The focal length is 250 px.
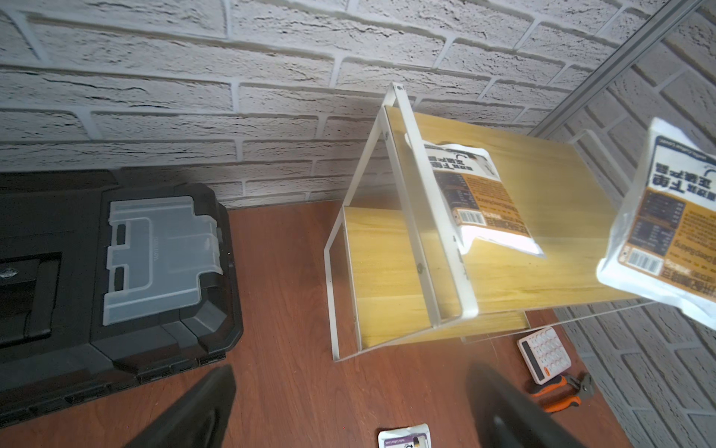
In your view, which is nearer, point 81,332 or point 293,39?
point 81,332

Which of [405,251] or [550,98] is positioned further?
[550,98]

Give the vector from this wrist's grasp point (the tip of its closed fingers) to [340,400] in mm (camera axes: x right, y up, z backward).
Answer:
(-21, -216, -325)

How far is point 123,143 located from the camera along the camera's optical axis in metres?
0.35

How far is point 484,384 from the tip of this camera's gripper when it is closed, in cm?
4.6

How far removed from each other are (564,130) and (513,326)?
51.3 cm

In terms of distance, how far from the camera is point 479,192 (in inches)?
7.96

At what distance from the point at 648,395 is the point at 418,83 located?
79.5cm

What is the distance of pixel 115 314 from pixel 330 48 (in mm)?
369

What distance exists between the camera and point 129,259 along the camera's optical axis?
0.864 ft

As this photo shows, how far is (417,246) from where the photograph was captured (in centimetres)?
19.2

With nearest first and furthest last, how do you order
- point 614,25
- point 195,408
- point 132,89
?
point 195,408 < point 132,89 < point 614,25

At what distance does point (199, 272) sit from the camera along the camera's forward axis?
27.6cm

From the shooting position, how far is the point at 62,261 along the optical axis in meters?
0.25

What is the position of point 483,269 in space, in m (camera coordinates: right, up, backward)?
(0.103, -0.029, -0.198)

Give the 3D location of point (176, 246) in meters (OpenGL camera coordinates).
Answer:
(-0.198, -0.018, -0.282)

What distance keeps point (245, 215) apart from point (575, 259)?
20.29 inches

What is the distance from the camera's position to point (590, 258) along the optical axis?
0.24m

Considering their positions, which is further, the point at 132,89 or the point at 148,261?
the point at 132,89

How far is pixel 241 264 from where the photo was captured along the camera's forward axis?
0.47m

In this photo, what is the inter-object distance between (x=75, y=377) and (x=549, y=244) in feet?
1.53

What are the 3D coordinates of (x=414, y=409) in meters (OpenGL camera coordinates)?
(0.111, -0.300, -0.448)

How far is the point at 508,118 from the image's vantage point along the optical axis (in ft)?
1.92

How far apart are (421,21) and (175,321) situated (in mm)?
448

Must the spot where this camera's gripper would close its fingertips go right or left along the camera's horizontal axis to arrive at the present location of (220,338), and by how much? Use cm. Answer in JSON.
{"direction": "left", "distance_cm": 15.4}

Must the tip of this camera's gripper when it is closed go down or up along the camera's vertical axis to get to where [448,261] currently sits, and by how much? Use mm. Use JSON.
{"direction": "up", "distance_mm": 32}

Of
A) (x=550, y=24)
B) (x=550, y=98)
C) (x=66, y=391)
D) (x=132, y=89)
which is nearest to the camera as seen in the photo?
(x=66, y=391)
